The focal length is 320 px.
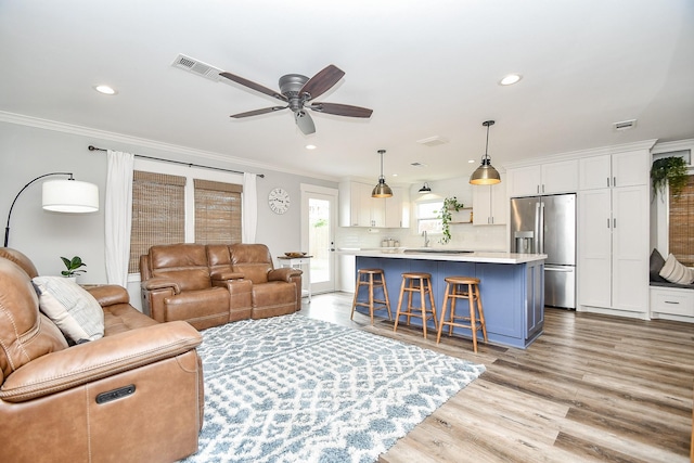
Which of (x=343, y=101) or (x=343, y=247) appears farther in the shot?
(x=343, y=247)

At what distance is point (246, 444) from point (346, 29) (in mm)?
2446

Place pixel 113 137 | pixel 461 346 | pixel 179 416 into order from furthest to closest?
1. pixel 113 137
2. pixel 461 346
3. pixel 179 416

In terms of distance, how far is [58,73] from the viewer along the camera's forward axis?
2457mm

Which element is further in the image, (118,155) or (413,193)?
(413,193)

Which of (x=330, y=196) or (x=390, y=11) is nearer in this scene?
(x=390, y=11)

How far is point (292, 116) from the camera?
11.0ft

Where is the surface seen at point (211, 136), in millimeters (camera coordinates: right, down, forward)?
(-1708, -1207, 4027)

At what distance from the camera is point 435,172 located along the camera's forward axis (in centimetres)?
627

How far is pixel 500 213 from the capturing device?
5863mm

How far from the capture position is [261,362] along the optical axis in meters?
2.81

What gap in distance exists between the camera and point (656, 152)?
4469 mm

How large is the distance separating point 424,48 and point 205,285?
392cm

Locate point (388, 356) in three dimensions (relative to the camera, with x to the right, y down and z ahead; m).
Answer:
(0.39, 1.16, 2.96)

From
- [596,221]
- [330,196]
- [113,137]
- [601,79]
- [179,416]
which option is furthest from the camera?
[330,196]

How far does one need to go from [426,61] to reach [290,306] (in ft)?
11.7

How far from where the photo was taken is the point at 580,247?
15.8ft

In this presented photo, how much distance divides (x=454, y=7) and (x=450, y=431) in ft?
7.90

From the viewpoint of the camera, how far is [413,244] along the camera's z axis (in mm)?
7609

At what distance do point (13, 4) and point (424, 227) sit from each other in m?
6.93

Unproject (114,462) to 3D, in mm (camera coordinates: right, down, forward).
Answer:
(-984, 977, 1347)

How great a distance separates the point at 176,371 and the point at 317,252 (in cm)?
495

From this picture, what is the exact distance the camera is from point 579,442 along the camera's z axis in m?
1.77
